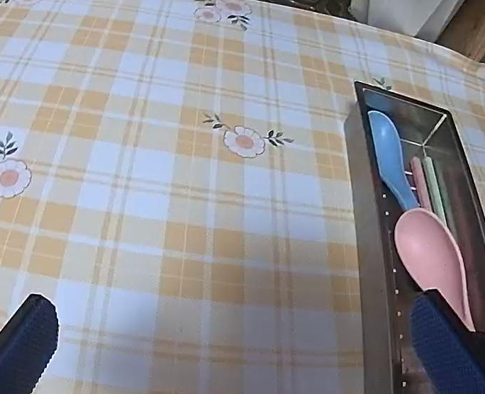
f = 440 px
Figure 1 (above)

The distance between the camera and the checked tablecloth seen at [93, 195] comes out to 10.1 in.
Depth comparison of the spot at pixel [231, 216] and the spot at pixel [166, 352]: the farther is the spot at pixel [231, 216].
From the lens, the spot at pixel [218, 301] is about 9.5 in away.
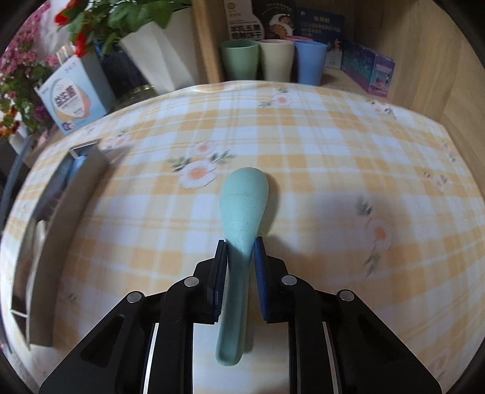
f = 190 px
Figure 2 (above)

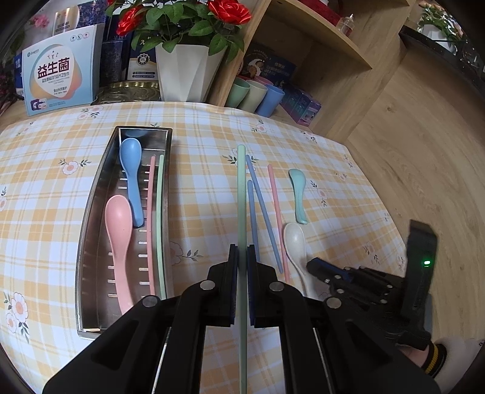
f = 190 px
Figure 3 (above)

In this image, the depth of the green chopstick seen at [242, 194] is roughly 5.9 in.
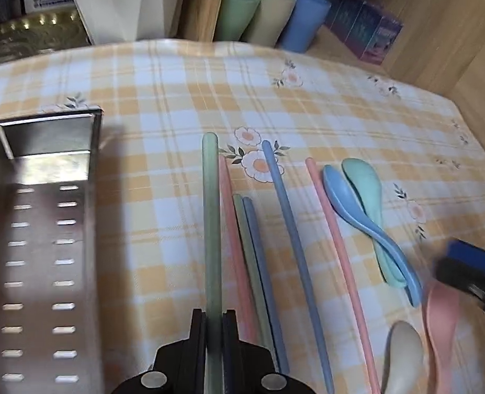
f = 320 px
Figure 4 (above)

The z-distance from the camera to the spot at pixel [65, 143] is 9.2 in.
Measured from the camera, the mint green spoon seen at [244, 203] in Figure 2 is 5.0 in away.
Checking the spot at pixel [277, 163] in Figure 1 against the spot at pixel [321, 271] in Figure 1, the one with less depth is the spot at pixel [321, 271] in Figure 1.
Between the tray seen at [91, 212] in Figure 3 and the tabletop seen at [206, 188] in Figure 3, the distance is 6.5 in.
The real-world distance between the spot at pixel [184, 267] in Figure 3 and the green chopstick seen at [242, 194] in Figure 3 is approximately 4.3 in.
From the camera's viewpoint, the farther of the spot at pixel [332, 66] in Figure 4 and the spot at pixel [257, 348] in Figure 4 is the spot at pixel [332, 66] in Figure 4.
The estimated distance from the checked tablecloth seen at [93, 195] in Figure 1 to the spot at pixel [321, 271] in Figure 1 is 5.9 in.
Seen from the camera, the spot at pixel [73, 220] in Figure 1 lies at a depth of 9.6 in.
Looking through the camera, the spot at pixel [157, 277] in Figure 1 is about 9.4 in away.
